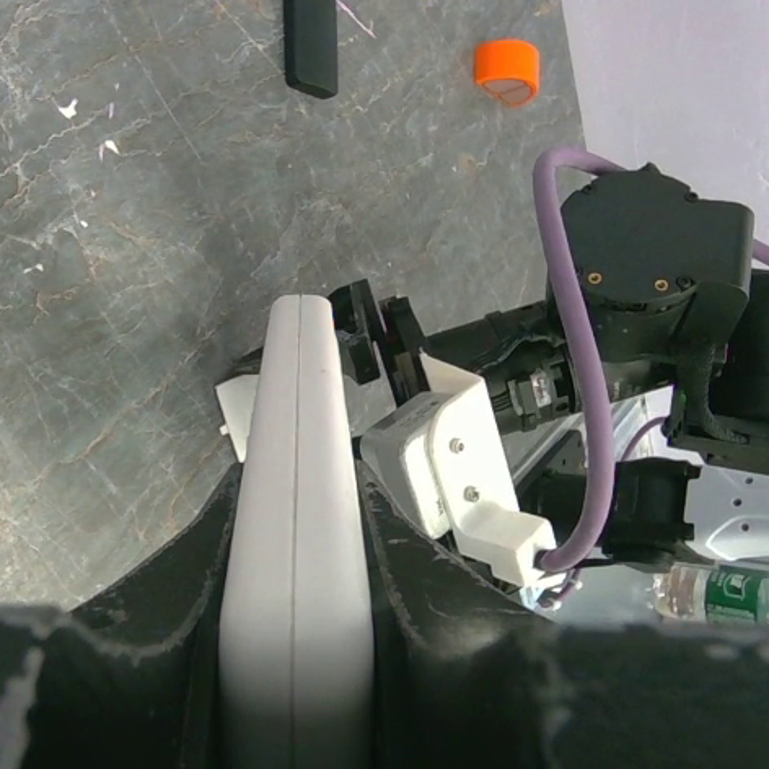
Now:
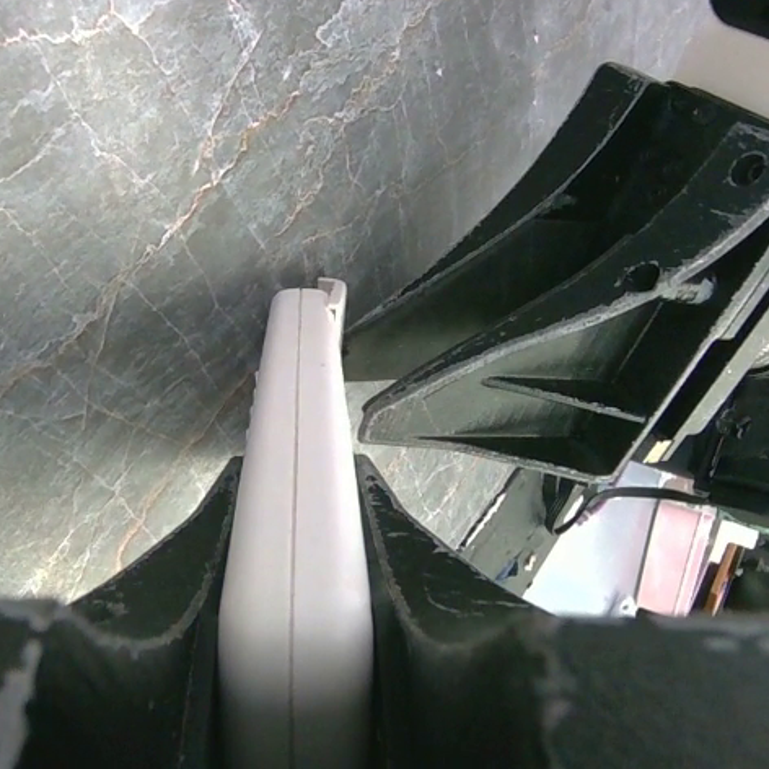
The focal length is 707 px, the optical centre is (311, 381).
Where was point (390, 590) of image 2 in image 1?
on the gripper
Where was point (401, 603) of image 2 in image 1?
on the gripper
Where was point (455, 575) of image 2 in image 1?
on the gripper
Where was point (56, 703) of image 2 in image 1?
on the gripper
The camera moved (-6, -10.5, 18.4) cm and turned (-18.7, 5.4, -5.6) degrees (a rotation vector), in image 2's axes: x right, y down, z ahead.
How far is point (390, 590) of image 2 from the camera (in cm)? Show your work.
Match in image 1: it moves with the camera, so can't triangulate
Depth ≈ 7.9 cm
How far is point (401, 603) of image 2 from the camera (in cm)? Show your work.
Match in image 1: it moves with the camera, so can't triangulate
Depth ≈ 7.5 cm
